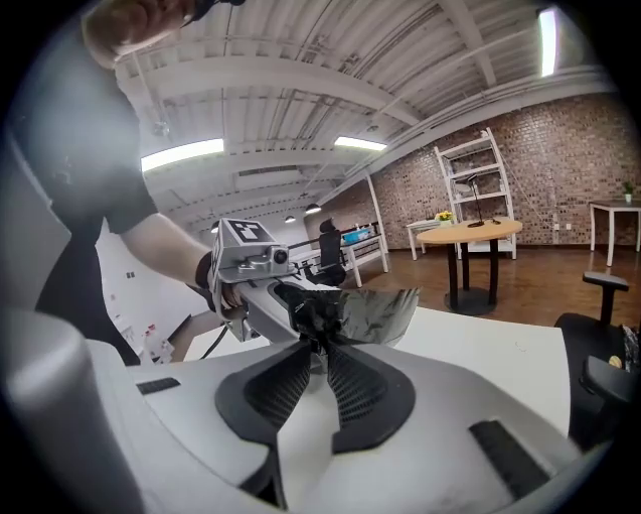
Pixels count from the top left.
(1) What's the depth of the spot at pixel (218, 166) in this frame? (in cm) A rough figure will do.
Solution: 228 cm.
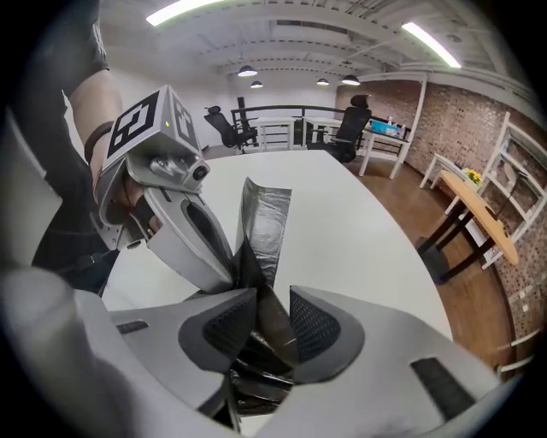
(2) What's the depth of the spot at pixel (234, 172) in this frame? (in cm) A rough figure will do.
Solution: 37 cm.
